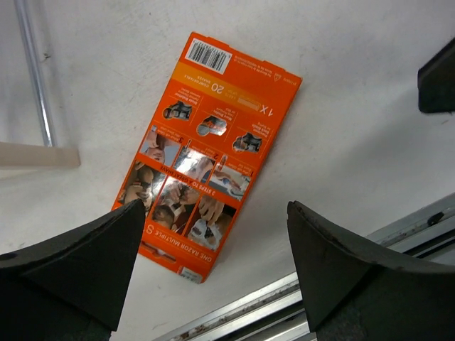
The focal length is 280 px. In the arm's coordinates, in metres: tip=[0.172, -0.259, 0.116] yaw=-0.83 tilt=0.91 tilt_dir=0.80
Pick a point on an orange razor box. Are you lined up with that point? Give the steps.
Orange razor box: at (210, 149)
Going straight down, the gripper lands at: (228, 197)
Gap right in the picture ≈ -0.015 m
Gap up in the picture ≈ 0.038 m
Picture right, in the arm's axes = (cos(yaw), sin(yaw)) = (cos(-0.83), sin(-0.83)) = (0.675, -0.738)
Picture up, in the arm's axes = (-sin(yaw), cos(yaw)) = (0.738, 0.675)
Move = gap right × picture right + gap up × picture up = -0.015 × (0.675, -0.738) + 0.038 × (0.738, 0.675) = (0.018, 0.037) m
Goal = tip + move = (0.172, -0.259) + (0.018, 0.037) = (0.190, -0.222) m
Length of the move = √(0.018² + 0.037²) = 0.041 m
Lined up (within 0.02 m)? 0.041 ≥ 0.02, so no
